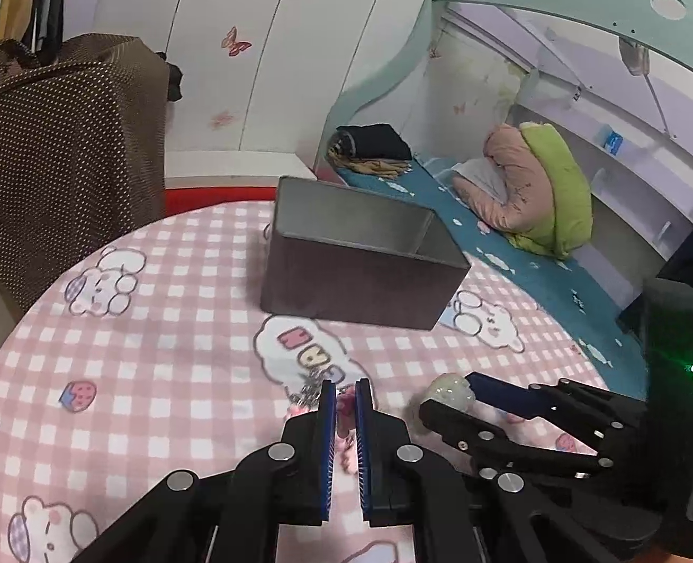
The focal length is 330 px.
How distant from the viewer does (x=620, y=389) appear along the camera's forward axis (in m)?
0.76

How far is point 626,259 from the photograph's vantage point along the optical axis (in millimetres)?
1241

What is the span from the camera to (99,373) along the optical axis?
15.3 cm

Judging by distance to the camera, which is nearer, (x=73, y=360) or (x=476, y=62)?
(x=73, y=360)

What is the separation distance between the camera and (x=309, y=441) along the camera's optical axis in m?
0.08

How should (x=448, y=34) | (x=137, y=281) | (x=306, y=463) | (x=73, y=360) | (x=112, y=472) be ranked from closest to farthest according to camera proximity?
(x=306, y=463)
(x=112, y=472)
(x=73, y=360)
(x=137, y=281)
(x=448, y=34)

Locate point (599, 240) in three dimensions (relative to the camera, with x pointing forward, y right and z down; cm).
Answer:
(139.1, 137.0, -25.5)

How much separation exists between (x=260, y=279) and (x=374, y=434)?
7.66 inches

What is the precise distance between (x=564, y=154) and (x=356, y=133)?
1.00 metres

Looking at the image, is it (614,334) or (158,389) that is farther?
(614,334)

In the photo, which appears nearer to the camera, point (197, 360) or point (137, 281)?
point (197, 360)

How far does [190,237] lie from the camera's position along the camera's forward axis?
27.4 cm

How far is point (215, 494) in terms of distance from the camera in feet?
0.20

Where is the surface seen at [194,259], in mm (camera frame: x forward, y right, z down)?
(255, -127, -21)

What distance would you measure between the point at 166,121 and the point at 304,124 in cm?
63.1

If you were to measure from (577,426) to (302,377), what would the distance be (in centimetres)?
17.4

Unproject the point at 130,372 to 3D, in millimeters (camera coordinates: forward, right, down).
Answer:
(162, -131, 52)

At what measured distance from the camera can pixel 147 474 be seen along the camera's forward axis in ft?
0.40

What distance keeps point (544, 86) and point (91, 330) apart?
93.33 inches

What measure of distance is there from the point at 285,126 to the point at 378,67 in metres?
0.53

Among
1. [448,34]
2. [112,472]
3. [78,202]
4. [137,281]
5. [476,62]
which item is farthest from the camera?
[476,62]

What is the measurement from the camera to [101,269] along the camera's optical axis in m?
0.21

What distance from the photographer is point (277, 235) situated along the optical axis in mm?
195
